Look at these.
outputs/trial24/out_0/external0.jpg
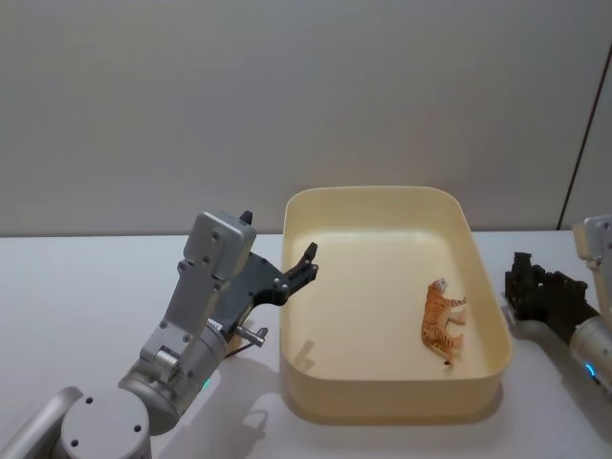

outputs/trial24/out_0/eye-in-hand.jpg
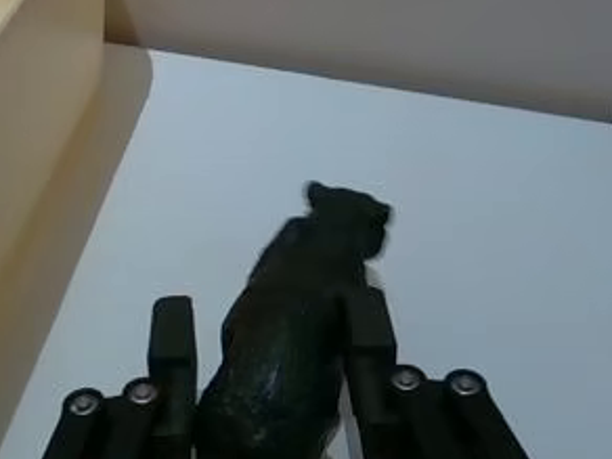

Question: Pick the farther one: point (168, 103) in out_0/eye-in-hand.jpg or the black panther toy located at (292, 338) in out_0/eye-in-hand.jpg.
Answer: Point (168, 103) in out_0/eye-in-hand.jpg is the more distant one.

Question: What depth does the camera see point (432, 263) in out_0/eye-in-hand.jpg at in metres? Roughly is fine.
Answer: About 0.25 m.

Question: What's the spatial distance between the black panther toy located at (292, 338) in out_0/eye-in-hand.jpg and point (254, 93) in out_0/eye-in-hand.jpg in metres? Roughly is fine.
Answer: I get 0.14 m.

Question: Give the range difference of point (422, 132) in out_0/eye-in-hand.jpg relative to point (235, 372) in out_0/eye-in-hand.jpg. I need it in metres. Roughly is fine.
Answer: 0.12 m farther.

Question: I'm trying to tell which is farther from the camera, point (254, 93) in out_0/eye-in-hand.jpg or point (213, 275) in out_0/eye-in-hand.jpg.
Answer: Point (254, 93) in out_0/eye-in-hand.jpg, it's more distant.

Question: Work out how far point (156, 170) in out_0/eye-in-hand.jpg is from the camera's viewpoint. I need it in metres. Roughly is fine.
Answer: Estimated at 0.26 m.

